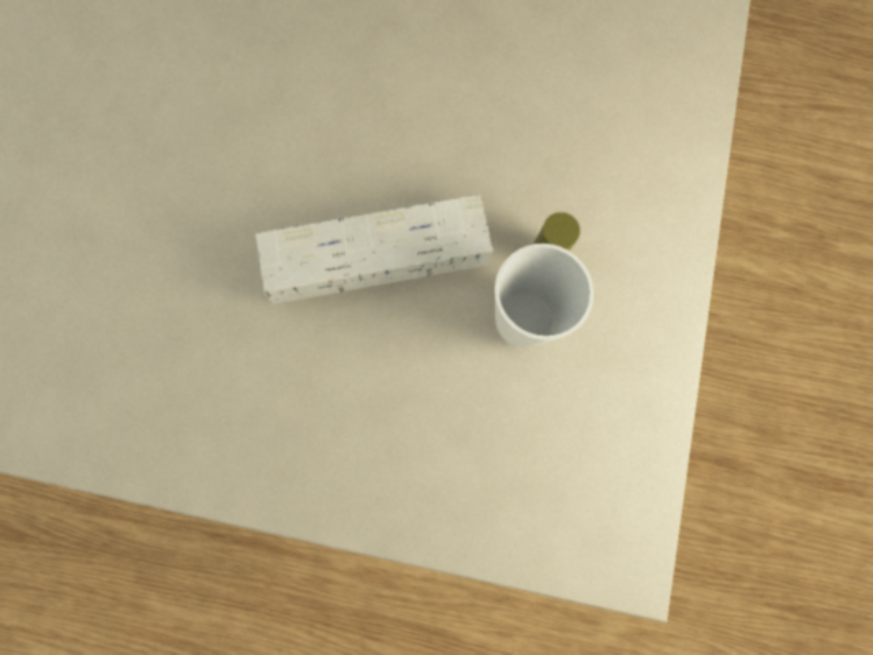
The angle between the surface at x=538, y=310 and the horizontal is 0 degrees.
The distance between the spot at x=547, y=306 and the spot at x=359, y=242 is 21.4 cm.
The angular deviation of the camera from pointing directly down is 13 degrees.
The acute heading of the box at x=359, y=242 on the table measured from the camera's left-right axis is 11 degrees.
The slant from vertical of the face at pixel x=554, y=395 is 90 degrees.
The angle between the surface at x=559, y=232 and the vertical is 90 degrees.
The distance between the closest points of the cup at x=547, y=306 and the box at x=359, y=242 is 3.4 cm.
